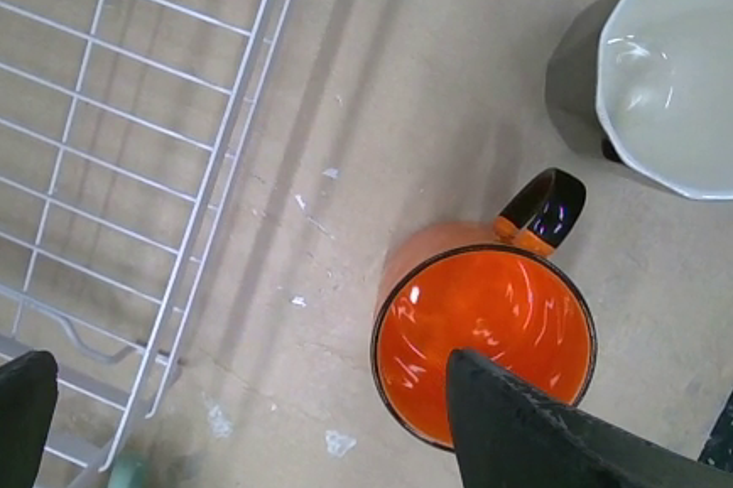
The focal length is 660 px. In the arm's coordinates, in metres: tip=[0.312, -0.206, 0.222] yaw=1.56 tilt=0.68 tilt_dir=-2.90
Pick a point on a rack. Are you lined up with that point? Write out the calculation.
Rack: pixel (41, 97)
Where the gripper would land if lowered vertically: (342, 235)
Offset right in the image ≈ -0.165 m
Offset up in the image ≈ 0.072 m
Image right, in the arm's axes = (cos(yaw), sin(yaw)) = (cos(1.56), sin(1.56)) = (0.011, 1.000)
Image up, in the arm's axes = (-sin(yaw), cos(yaw)) = (-1.000, 0.011)
Move = offset right × image right + offset up × image up = -0.165 × (0.011, 1.000) + 0.072 × (-1.000, 0.011) = (-0.074, -0.164) m
Target = tip + move = (0.312, -0.206) + (-0.074, -0.164) = (0.238, -0.370) m
Distance to move = √((-0.074)² + (-0.164)²) = 0.180 m
Lined up (within 0.02 m)? 0.180 ≥ 0.02, so no
